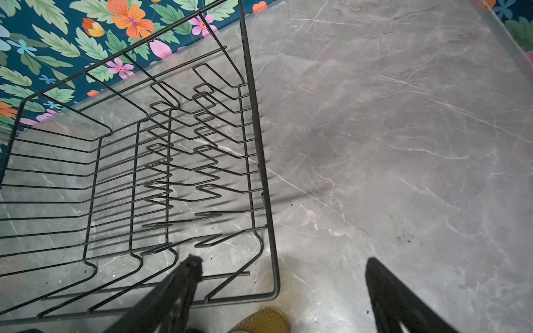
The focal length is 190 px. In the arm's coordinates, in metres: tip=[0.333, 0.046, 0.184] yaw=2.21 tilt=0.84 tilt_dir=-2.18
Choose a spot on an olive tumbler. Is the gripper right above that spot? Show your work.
Olive tumbler: at (264, 320)
Going straight down, the gripper lands at: (319, 240)
Offset right in the picture ≈ -0.058 m
Offset up in the picture ≈ -0.071 m
Picture right, in the arm's axes = (cos(yaw), sin(yaw)) = (cos(2.21), sin(2.21)) = (-0.597, 0.803)
Picture up, in the arm's axes = (-sin(yaw), cos(yaw)) = (-0.803, -0.597)
Move = offset right × picture right + offset up × picture up = -0.058 × (-0.597, 0.803) + (-0.071) × (-0.803, -0.597) = (0.092, -0.004) m
Goal = tip + move = (0.333, 0.046) + (0.092, -0.004) = (0.425, 0.042) m
Distance to move = √(0.092² + (-0.004)²) = 0.092 m
Lined up (within 0.02 m)? 0.092 ≥ 0.02, so no
